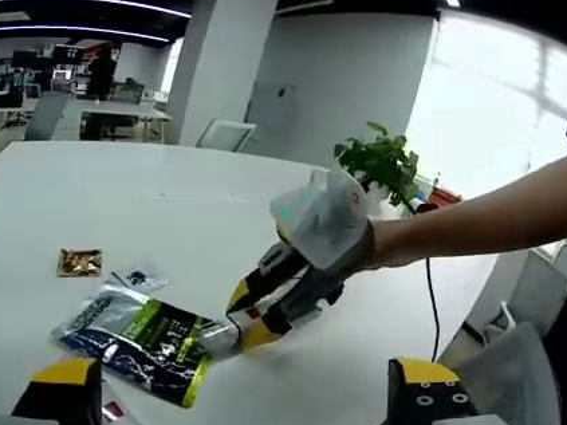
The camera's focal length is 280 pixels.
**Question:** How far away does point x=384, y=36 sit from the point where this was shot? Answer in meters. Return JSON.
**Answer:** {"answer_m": 2.53}

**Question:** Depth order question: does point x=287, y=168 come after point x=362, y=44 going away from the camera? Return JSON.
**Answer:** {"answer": false}

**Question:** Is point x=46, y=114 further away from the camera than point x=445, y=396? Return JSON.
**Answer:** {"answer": true}

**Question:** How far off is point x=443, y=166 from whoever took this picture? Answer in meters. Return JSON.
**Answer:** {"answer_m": 2.28}

